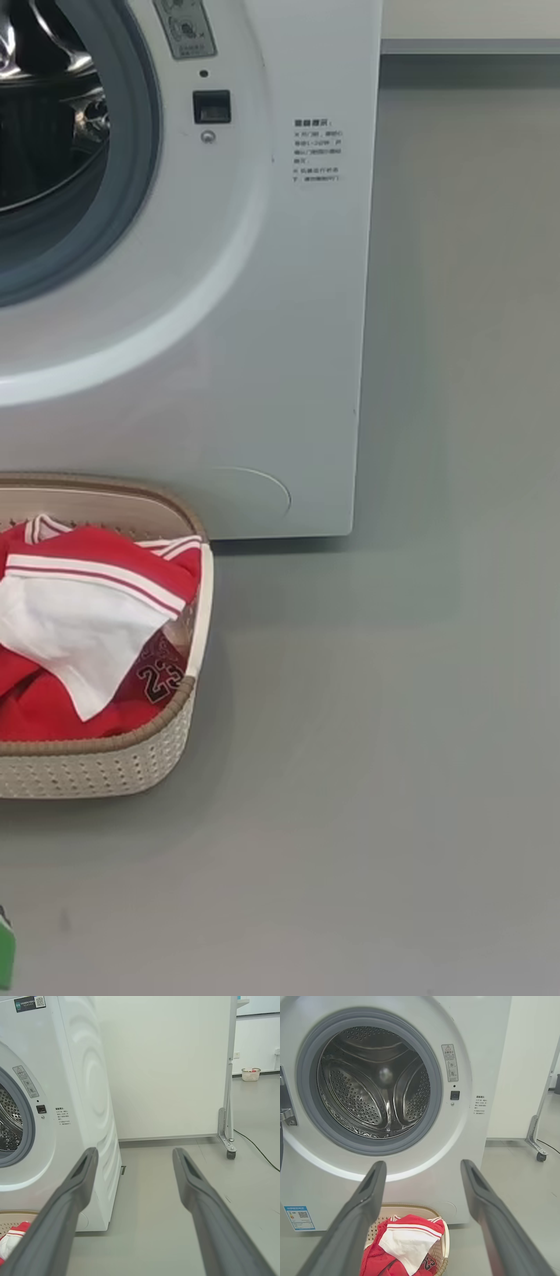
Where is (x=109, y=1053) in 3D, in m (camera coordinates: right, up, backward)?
(-0.171, 0.449, -1.069)

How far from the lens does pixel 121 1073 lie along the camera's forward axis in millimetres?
1110

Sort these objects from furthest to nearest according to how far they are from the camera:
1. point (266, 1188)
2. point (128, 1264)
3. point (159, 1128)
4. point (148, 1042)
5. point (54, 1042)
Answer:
point (159, 1128)
point (148, 1042)
point (266, 1188)
point (128, 1264)
point (54, 1042)

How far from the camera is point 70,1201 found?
72 millimetres

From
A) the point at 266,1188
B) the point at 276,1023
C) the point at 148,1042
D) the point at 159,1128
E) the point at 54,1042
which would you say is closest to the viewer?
the point at 54,1042

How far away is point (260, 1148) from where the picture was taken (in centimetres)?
118.2

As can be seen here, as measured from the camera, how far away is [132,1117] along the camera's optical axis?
121.1 centimetres

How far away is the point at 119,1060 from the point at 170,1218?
33.37 inches

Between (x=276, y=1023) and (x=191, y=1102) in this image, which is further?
(x=276, y=1023)

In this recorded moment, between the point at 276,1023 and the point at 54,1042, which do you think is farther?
the point at 276,1023

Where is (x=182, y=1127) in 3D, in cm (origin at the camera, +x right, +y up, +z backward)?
(25.5, 5.4, -122.8)

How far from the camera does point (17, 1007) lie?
409 mm

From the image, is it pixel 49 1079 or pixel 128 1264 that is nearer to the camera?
pixel 49 1079

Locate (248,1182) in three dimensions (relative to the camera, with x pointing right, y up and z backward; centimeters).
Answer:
(50.3, -21.9, -91.0)

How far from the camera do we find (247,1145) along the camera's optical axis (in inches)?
48.25

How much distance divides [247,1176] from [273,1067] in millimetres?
3226

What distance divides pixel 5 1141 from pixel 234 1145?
1240 millimetres

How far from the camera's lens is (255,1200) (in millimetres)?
806

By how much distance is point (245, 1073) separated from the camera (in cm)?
315.6

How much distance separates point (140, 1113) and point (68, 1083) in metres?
0.753

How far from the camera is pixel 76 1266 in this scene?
0.585 meters

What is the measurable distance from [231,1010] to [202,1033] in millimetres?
156

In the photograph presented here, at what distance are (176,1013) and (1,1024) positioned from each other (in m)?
0.824
